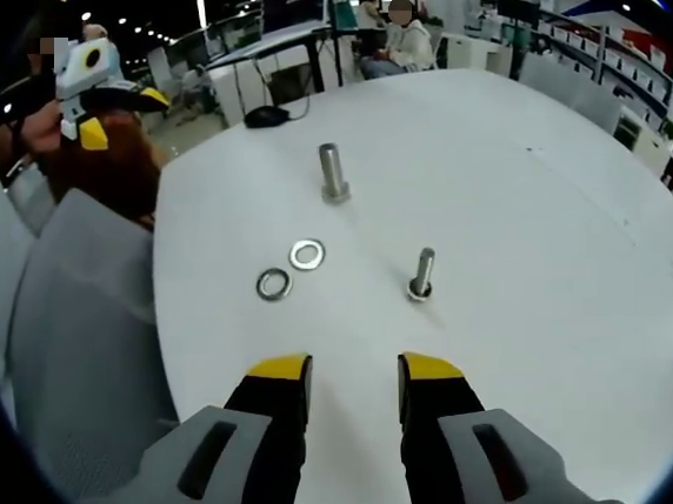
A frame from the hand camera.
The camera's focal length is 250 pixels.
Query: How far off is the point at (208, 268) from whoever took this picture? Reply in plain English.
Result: The camera sees the point at (208, 268) at a depth of 25.2 centimetres.
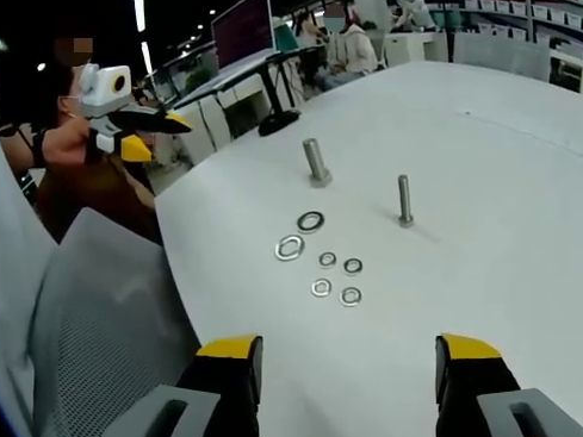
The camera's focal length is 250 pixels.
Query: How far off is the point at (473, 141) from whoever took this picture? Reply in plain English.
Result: The camera sees the point at (473, 141) at a depth of 32.3 centimetres.
